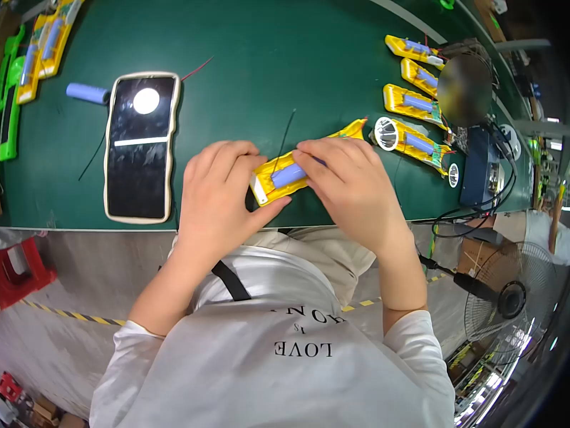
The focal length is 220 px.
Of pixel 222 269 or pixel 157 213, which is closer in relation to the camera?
pixel 157 213

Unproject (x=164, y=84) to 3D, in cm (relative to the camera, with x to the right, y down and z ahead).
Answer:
(-12.2, -13.7, 17.8)

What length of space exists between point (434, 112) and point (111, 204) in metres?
0.49

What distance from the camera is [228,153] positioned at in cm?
19.5

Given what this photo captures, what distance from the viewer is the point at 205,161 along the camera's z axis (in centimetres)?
19.4

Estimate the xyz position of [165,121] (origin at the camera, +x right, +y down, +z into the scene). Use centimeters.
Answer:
(-12.1, -9.7, 19.0)

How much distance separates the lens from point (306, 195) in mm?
275

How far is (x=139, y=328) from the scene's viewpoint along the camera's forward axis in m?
0.23

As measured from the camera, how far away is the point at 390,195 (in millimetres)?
208

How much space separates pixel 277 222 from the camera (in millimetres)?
264

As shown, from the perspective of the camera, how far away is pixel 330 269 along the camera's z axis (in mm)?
451

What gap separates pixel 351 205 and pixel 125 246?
1035 millimetres

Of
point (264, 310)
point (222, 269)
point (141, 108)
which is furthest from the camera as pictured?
point (222, 269)

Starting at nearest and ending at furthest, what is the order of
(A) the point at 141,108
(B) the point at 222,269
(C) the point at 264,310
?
(A) the point at 141,108, (C) the point at 264,310, (B) the point at 222,269

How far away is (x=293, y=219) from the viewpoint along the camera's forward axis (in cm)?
27.3

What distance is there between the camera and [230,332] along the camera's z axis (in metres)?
0.21

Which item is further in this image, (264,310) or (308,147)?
(264,310)

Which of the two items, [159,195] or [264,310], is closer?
[159,195]

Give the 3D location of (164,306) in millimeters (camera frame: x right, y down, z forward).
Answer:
(-146, 116, 228)

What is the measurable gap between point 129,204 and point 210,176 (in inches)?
4.07

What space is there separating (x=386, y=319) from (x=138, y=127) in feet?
1.48

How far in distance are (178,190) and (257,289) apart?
0.643 ft

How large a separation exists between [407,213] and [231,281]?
310 millimetres
